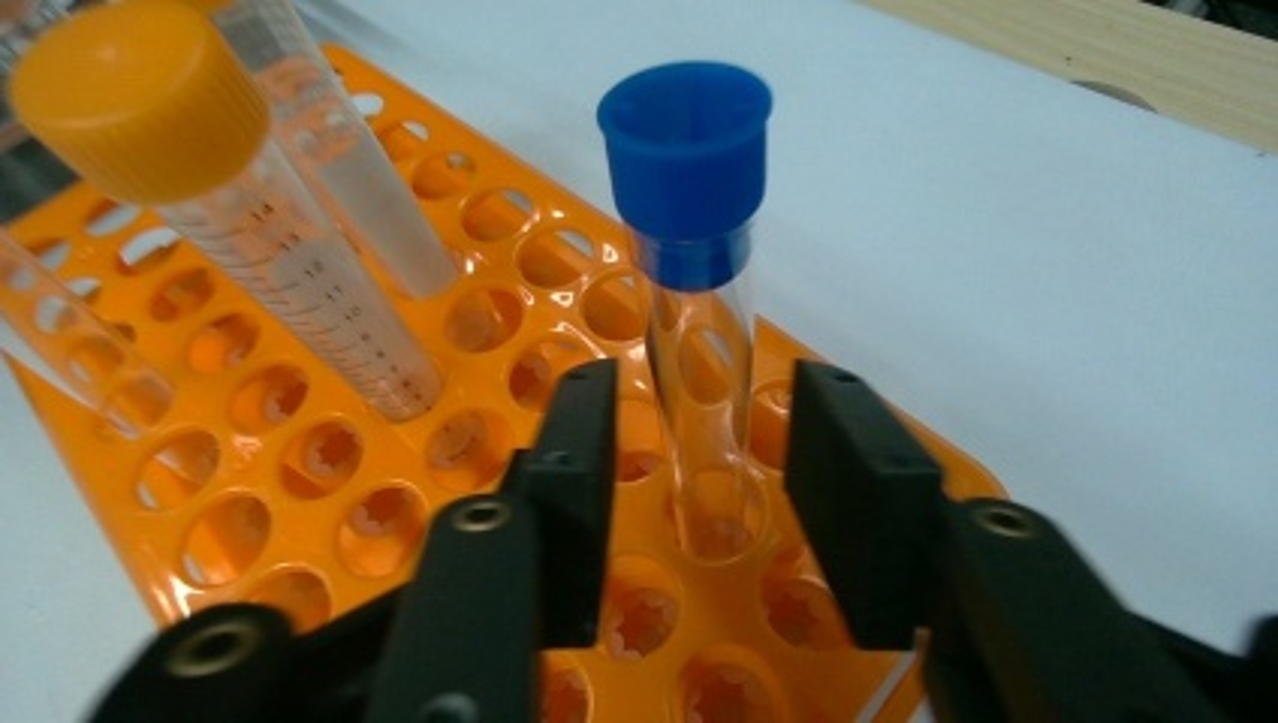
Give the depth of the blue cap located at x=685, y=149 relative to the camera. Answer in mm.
Its depth is about 57 millimetres.

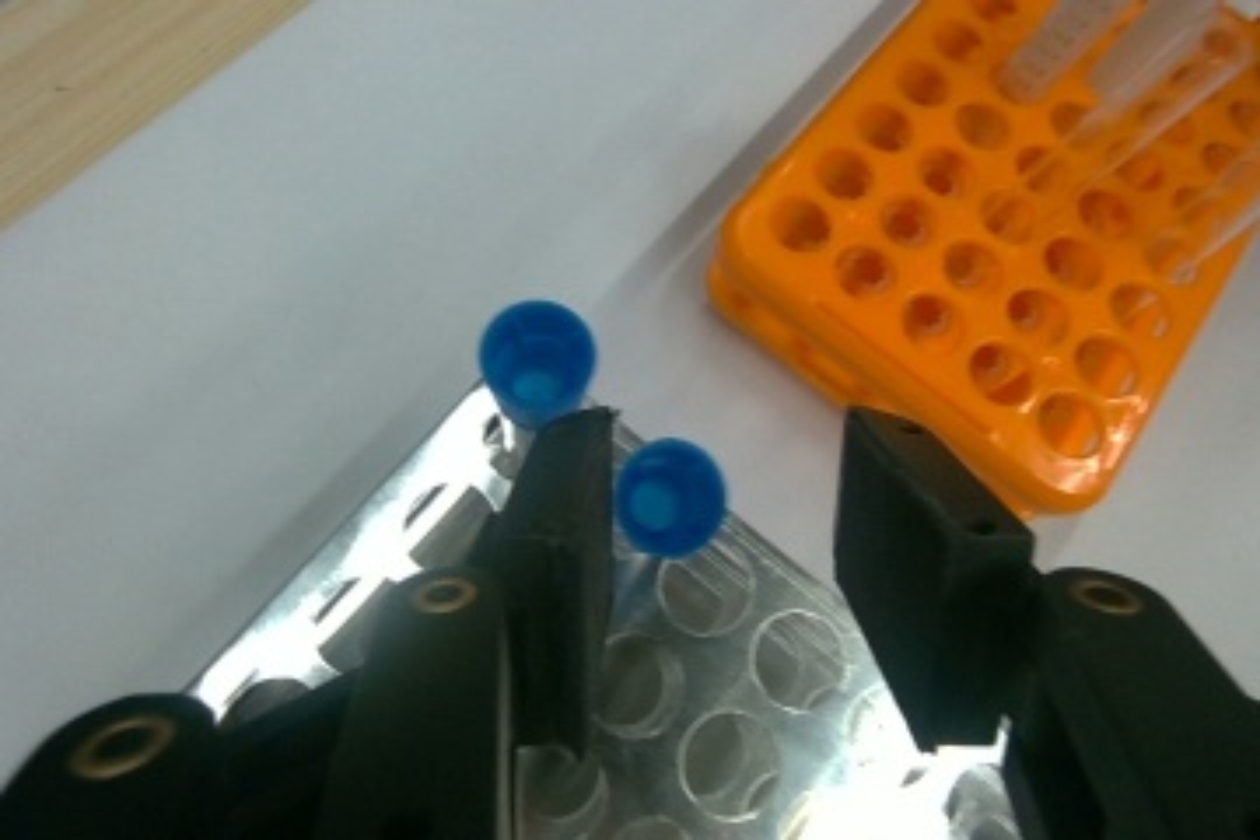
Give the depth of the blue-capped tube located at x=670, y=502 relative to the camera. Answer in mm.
Its depth is about 90 millimetres.

